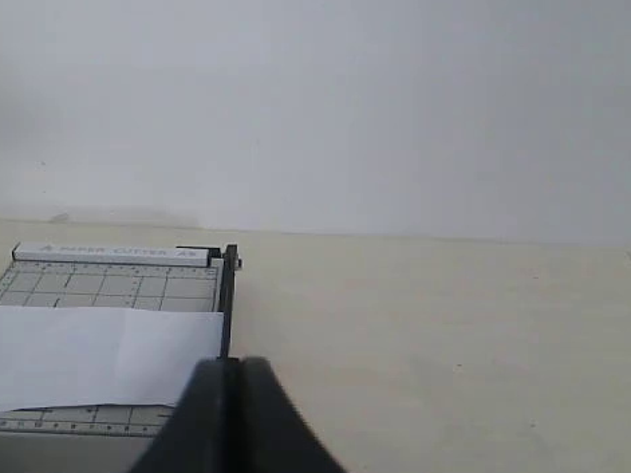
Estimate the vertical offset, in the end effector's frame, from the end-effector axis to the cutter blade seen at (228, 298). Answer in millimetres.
Move 151 millimetres down.
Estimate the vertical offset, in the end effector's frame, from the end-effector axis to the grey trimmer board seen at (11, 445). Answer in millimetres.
Move the gripper 170 millimetres down.
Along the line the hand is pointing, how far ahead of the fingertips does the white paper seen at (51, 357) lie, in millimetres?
278 millimetres.
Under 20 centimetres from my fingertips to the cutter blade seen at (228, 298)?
Nope.
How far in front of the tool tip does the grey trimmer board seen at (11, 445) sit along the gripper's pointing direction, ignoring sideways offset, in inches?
I'd say 8.3 inches.
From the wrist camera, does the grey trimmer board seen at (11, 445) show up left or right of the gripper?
Pretty sure it's left.
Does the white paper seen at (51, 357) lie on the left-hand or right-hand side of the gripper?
It's left for the white paper seen at (51, 357).
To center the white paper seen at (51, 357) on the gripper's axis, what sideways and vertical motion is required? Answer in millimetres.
You'd move 115 millimetres left and 155 millimetres down.
